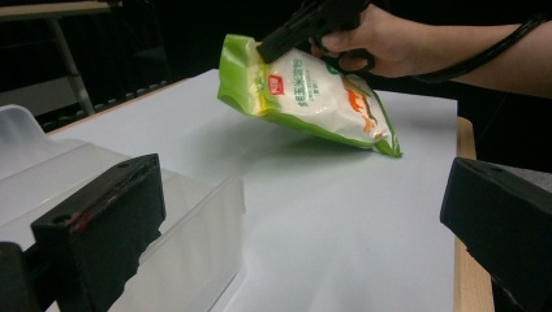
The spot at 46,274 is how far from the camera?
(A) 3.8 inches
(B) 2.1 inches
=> B
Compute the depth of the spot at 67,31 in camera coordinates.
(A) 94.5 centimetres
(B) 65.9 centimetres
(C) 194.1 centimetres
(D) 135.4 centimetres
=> C
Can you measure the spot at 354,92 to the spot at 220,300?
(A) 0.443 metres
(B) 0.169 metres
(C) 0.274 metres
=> C
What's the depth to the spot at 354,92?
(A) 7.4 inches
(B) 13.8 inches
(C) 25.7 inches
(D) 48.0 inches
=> B
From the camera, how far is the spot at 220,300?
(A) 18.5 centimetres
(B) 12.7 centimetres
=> A
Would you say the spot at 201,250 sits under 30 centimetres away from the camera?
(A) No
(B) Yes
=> B
